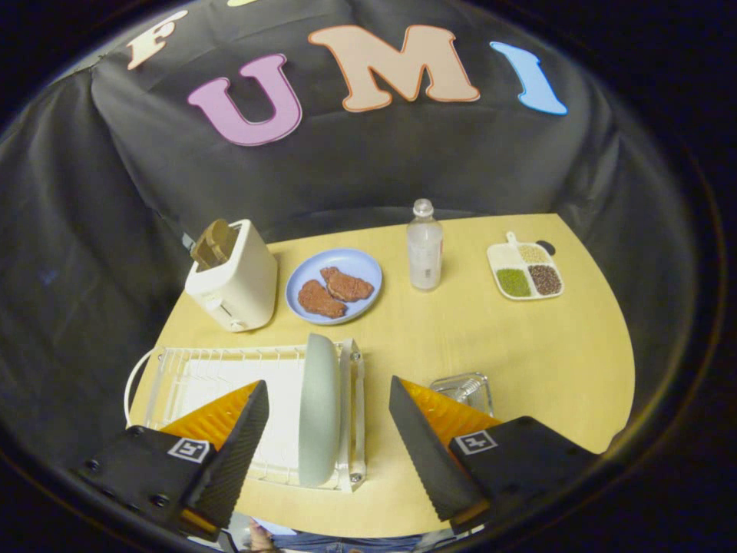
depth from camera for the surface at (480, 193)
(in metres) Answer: 0.636 m or so.
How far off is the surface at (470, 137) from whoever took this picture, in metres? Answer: Estimated at 0.508 m.
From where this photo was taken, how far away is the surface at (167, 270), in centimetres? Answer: Estimated at 67.8 cm.
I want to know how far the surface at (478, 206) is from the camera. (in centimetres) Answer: Estimated at 67.5 cm.
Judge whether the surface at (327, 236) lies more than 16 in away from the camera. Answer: Yes
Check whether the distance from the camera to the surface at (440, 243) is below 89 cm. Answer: Yes
